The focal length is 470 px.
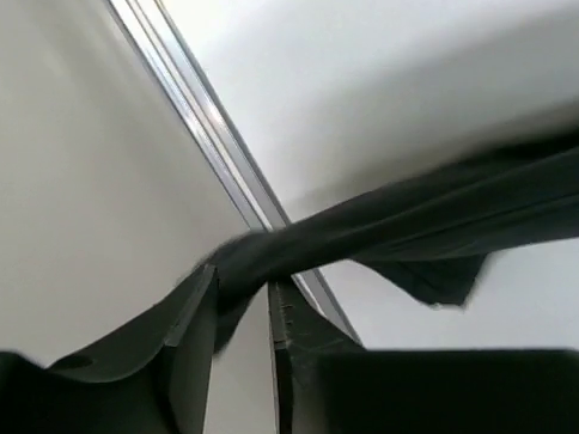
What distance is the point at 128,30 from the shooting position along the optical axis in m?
0.286

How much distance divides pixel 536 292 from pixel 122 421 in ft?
0.883

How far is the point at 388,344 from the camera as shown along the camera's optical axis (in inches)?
13.20

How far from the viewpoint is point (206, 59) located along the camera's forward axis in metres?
0.267

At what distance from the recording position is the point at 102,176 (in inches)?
10.49

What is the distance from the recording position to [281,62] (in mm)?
253

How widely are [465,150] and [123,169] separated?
0.635ft

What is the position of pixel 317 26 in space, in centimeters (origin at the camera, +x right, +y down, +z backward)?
(1.4, -9.5, -23.8)

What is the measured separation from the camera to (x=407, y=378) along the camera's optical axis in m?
0.034

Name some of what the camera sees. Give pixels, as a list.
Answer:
- trousers (459,214)

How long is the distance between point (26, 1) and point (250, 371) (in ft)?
0.889

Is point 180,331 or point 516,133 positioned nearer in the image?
point 180,331

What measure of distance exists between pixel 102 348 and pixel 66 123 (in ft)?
0.703

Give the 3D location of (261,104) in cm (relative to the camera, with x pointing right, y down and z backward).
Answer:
(-1.6, -6.4, -27.0)

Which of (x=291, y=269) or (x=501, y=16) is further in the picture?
(x=501, y=16)

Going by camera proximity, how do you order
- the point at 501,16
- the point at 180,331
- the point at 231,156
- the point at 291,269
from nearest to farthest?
the point at 180,331 → the point at 291,269 → the point at 501,16 → the point at 231,156

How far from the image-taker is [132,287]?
265 millimetres

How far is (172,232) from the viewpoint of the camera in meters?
0.301
